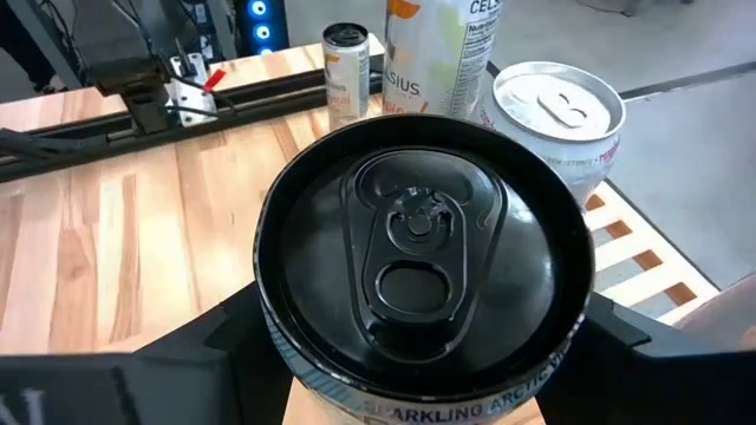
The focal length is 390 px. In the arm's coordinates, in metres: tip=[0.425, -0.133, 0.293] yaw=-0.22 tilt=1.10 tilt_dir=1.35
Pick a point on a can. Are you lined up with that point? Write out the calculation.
Can: pixel (421, 255)
Where the gripper would land if lowered straight down: (412, 274)
Gap right in the picture ≈ -0.002 m
Gap up in the picture ≈ -0.016 m (as if seen from straight overhead; perspective puts the point's pixel above the landing spot)
Picture right, in the arm's axes = (cos(yaw), sin(yaw)) = (cos(-0.22), sin(-0.22)) = (0.976, -0.218)
Picture up, in the arm's axes = (-sin(yaw), cos(yaw)) = (0.218, 0.976)
Move = gap right * picture right + gap up * picture up = -0.002 * (0.976, -0.218) + (-0.016) * (0.218, 0.976) = (-0.005, -0.015) m
New position = tip + move = (0.425, -0.133) + (-0.005, -0.015) = (0.420, -0.148) m
Distance to move = sqrt((-0.005)^2 + (-0.015)^2) = 0.016 m
Lined up (within 0.02 m)? 0.016 < 0.02, so yes
